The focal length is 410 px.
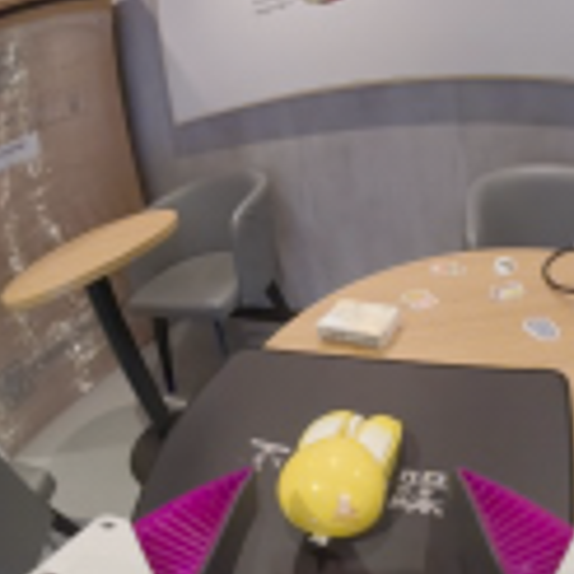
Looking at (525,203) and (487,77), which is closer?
(525,203)

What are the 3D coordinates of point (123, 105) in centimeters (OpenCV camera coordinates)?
(-83.9, -90.7, 176.2)

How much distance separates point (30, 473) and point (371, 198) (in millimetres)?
1393

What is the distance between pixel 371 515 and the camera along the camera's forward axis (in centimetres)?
18.3

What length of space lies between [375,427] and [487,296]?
234 mm

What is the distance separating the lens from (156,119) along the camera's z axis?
1727 mm

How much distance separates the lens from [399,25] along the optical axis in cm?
107.2

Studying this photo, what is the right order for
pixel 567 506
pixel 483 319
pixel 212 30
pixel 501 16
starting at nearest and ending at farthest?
pixel 567 506 → pixel 483 319 → pixel 501 16 → pixel 212 30

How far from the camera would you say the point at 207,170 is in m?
1.75

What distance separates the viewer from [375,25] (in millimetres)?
1105

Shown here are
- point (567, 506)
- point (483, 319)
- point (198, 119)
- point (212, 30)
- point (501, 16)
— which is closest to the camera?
point (567, 506)

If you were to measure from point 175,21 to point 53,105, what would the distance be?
60.7 cm

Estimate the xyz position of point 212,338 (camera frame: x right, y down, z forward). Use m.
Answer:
(-0.364, 0.239, 1.940)

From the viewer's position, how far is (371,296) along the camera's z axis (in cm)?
43.8

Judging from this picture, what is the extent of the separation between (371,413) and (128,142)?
185.4cm

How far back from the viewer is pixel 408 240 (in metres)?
1.48

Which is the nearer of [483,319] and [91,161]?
[483,319]

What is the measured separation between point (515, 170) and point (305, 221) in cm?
87.7

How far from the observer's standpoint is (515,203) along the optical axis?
3.128 feet

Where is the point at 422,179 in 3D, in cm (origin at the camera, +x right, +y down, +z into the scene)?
(45.6, -38.3, 133.6)

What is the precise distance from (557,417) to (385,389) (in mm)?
129

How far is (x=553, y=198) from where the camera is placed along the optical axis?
0.93m

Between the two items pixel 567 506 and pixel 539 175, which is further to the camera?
pixel 539 175
